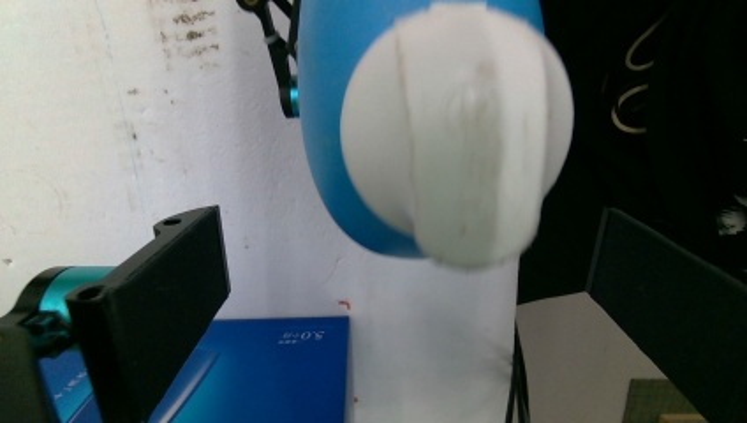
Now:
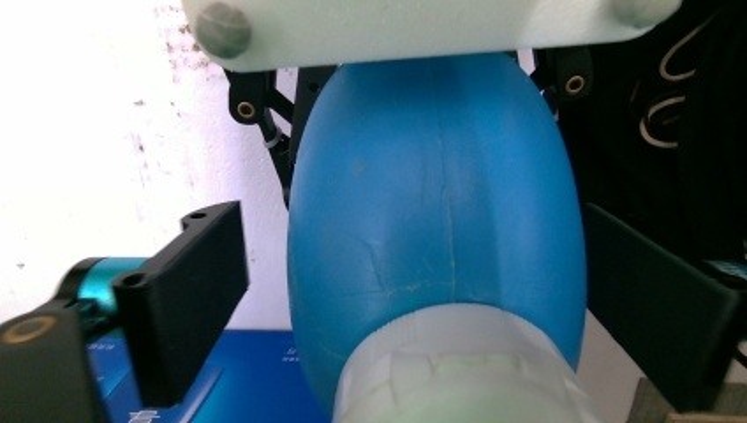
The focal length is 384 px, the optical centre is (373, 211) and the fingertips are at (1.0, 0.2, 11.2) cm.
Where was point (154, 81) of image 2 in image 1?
[148, 70]
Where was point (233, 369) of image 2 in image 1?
[228, 353]
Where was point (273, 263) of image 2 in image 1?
[267, 249]
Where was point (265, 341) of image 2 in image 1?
[258, 328]
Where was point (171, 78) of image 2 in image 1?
[165, 67]
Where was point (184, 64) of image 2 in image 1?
[177, 53]
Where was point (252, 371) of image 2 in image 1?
[247, 354]
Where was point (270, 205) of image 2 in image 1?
[263, 190]
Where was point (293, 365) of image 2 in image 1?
[290, 347]
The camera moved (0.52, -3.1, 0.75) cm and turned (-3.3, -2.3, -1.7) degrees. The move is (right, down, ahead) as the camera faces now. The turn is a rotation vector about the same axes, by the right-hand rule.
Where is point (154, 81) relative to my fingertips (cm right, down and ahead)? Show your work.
Match in image 1: (148, 70)
Lens distortion: small
Corrected for the turn = (148, 70) rotated by (3.3, 2.3, 1.7) degrees = (168, 41)
Disparity in y = 41 - 81 = -40 px
Pixels from centre = 41 - 211 = -170 px
Depth = (focal length · move down - pixels from centre · move ahead) / disparity = (384 · (-3.1) - (-170) · 0.75) / (-40) = (-1190.4 - (-127.5)) / (-40) = -1062.9 / (-40) = 26.6 cm
Right of the camera ≈ -15.4 cm
Down from the camera ≈ -9.0 cm
Offset = (right, down, depth) - fingertips = (-15.4, -9.0, 26.6) - (1.0, 0.2, 11.2) = (-16.4, -9.2, 15.4) cm
Between the fingers? no
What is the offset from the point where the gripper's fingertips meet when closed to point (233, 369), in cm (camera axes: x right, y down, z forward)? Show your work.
Match in image 1: (228, 353)
Lens distortion: small
Corrected for the turn = (228, 353) rotated by (3.3, 2.3, 1.7) degrees = (244, 323)
Disparity in y = 323 - 369 = -46 px
Pixels from centre = 323 - 211 = 112 px
Depth = (focal length · move down - pixels from centre · move ahead) / disparity = (384 · (-3.1) - 112 · 0.75) / (-46) = (-1190.4 - 84) / (-46) = -1274.4 / (-46) = 27.7 cm
Right of the camera = (x - centre x) · depth / focal length = (233 - 373) · 27.7 / 384 = -10.1 cm
Down from the camera = (y - centre y) · depth / focal length = (369 - 211) · 27.7 / 384 = 11.4 cm
Offset = (right, down, depth) - fingertips = (-10.1, 11.4, 27.7) - (1.0, 0.2, 11.2) = (-11.1, 11.2, 16.5) cm
Between the fingers? no
